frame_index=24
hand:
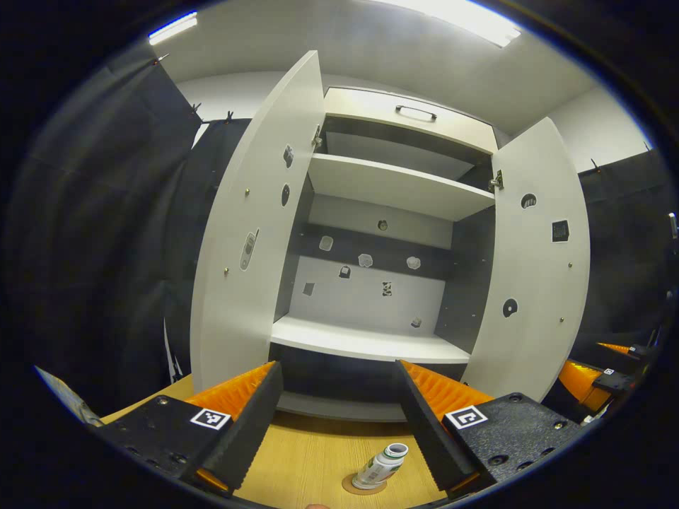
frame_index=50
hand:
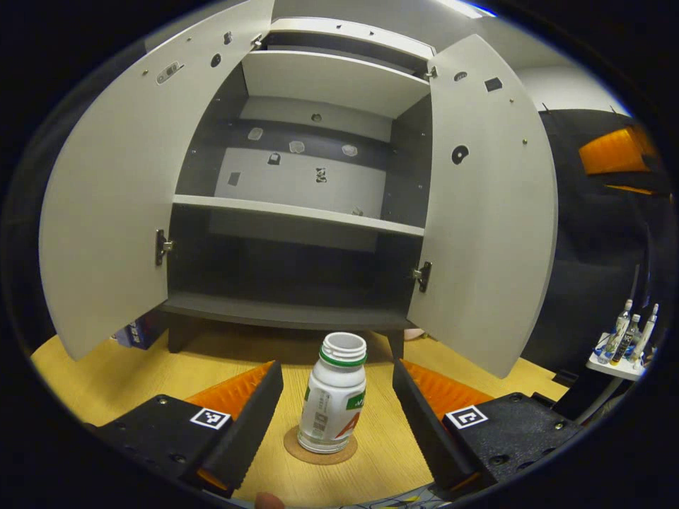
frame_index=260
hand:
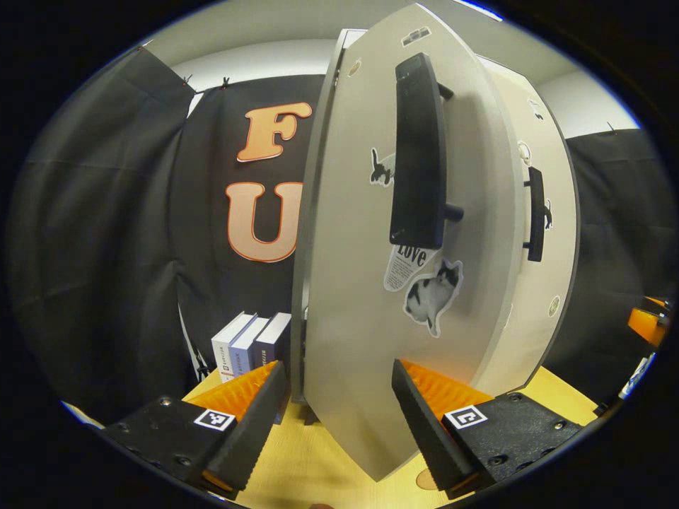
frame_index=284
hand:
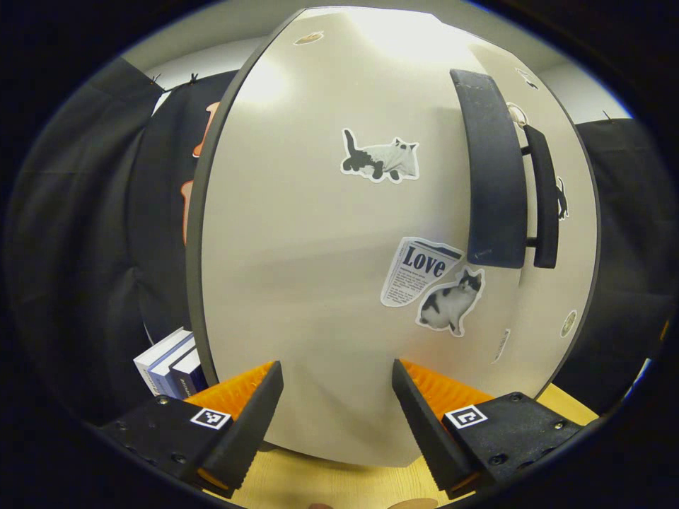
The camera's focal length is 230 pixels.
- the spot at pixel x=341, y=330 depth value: 15.4 centimeters
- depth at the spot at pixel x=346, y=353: 15.5 centimeters
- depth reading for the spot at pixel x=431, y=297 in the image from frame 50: 36.4 centimeters
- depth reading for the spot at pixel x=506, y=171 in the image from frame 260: 8.7 centimeters
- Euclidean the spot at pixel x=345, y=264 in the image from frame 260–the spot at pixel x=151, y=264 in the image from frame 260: 80.8 centimeters
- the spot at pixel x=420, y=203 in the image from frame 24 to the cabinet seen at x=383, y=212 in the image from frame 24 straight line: 13.3 centimeters
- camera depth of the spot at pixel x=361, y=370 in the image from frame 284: 15.4 centimeters
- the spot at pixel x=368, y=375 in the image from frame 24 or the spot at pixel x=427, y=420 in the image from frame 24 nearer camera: the spot at pixel x=427, y=420 in the image from frame 24
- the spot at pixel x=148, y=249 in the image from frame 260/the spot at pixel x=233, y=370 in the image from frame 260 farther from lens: the spot at pixel x=148, y=249 in the image from frame 260
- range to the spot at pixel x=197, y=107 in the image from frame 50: 24.2 centimeters
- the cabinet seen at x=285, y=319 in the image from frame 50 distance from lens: 36.2 centimeters
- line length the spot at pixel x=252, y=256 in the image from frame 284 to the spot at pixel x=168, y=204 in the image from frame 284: 75.7 centimeters
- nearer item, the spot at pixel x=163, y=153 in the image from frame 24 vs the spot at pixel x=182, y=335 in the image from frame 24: the spot at pixel x=163, y=153 in the image from frame 24
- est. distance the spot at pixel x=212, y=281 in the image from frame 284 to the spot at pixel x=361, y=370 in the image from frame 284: 14.5 centimeters
